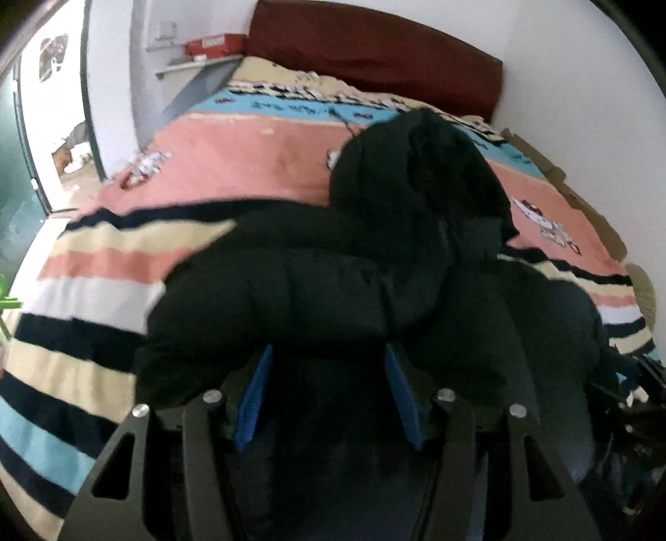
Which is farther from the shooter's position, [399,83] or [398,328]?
[399,83]

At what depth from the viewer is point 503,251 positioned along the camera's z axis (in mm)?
377

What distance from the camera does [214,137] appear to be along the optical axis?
45.4 cm

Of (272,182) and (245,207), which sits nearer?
(245,207)

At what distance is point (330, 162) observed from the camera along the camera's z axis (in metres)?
0.443

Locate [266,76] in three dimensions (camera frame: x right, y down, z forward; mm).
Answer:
(-293, -950, 882)

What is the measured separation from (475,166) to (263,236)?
38.9cm

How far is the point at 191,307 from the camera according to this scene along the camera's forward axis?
0.378 feet

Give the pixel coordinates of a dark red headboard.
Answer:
(375,54)

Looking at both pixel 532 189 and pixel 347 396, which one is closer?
pixel 347 396

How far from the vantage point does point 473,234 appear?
0.275m

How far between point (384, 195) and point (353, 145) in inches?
3.28

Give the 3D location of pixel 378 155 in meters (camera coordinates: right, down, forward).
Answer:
(0.051, -0.132, 0.244)

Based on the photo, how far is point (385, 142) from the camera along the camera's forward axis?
0.247 metres

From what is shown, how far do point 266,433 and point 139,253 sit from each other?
23.5 centimetres

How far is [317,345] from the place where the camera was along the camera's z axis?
132mm

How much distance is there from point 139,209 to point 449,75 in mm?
1563

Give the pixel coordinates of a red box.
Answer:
[212, 42]

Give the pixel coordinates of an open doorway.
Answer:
[54, 125]

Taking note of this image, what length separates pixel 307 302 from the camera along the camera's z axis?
131 mm

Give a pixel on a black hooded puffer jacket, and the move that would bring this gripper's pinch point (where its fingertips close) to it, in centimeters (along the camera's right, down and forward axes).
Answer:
[333,283], offset (0.2, -3.3, 0.9)
